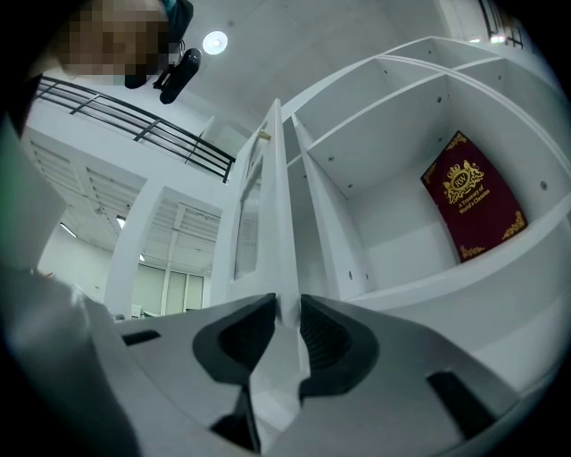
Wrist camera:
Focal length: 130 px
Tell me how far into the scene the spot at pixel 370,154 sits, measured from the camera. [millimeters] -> 295
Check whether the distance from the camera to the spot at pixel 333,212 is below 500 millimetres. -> Yes.
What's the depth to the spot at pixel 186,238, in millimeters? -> 2799
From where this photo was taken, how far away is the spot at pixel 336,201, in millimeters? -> 314
